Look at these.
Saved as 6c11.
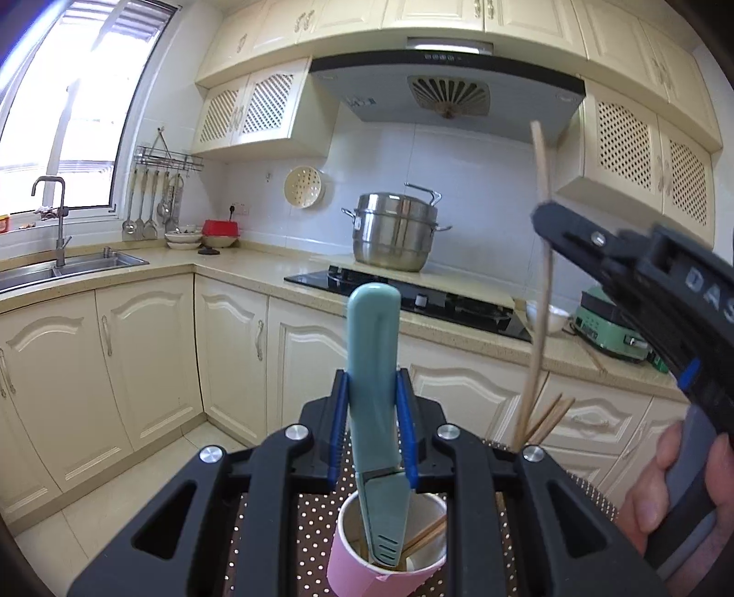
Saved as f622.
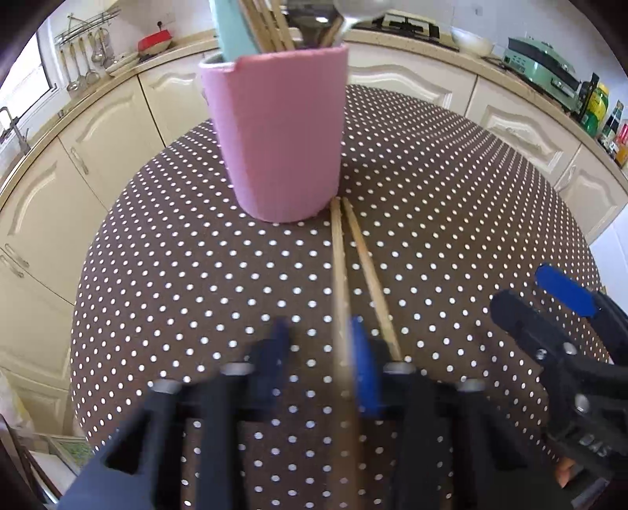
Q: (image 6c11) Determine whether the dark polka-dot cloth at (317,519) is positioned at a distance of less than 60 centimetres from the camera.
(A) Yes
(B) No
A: (A)
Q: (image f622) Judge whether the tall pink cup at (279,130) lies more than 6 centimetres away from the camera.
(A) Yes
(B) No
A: (A)
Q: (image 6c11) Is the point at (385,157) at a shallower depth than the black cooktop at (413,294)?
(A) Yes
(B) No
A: (B)
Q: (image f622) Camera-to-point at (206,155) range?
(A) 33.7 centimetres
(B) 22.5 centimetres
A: (B)
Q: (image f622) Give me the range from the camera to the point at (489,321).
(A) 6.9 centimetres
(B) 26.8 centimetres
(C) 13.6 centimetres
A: (C)
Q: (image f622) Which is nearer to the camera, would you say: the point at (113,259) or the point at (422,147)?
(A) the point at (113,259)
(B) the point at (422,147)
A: (A)
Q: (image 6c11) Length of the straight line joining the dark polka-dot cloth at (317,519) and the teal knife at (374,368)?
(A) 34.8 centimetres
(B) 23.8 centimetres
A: (B)
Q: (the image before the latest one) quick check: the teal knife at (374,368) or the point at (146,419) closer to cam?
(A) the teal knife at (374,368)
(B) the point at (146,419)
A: (A)
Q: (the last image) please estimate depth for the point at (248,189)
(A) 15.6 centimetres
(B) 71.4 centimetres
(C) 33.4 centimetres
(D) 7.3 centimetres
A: (A)
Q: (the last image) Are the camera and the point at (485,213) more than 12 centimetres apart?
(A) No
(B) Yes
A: (B)
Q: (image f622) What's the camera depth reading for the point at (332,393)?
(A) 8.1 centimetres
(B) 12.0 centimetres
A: (B)
